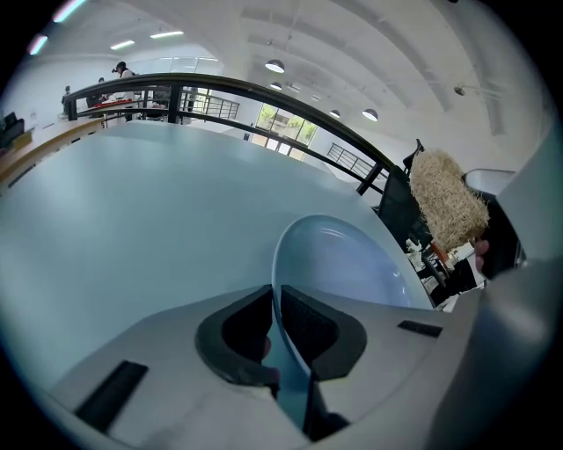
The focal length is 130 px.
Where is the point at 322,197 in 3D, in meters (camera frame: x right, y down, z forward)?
(0.118, -0.063, 0.360)

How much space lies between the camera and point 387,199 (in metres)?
0.526

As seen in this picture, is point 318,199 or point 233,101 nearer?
point 318,199

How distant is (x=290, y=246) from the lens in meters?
0.151

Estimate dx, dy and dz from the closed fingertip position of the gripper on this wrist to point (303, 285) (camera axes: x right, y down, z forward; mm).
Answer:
(18, 22, 31)

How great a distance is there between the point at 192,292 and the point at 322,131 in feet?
23.946

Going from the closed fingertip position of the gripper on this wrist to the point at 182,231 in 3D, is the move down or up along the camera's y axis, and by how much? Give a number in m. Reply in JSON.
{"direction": "up", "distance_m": 0.040}

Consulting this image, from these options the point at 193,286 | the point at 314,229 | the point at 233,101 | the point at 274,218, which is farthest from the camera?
the point at 233,101

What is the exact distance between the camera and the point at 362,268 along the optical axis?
18.6 centimetres

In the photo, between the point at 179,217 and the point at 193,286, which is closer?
the point at 193,286

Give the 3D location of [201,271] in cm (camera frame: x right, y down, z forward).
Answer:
(-7.5, 4.9, 11.0)

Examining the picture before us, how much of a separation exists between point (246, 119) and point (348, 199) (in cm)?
681.3

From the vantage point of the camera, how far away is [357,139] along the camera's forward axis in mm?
668

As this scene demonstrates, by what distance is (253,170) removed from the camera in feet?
1.037

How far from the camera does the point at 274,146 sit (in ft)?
19.660

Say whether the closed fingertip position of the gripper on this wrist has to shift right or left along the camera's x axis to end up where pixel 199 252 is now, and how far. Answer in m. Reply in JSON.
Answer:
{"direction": "left", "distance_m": 0.092}

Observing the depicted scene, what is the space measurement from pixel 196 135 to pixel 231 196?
373 mm

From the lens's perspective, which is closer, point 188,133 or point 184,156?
point 184,156

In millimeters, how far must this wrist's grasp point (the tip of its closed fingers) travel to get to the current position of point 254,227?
93

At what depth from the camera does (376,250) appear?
0.666 feet

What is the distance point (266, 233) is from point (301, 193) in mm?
175

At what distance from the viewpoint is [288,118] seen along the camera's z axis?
5210 millimetres

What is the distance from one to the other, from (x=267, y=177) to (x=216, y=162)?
0.419ft

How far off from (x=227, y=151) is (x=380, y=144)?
5754mm

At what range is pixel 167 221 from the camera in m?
0.128

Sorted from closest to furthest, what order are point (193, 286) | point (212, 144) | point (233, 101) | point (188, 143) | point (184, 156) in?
point (193, 286), point (184, 156), point (188, 143), point (212, 144), point (233, 101)

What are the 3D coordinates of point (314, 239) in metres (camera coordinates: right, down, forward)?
(0.046, 0.027, 0.173)
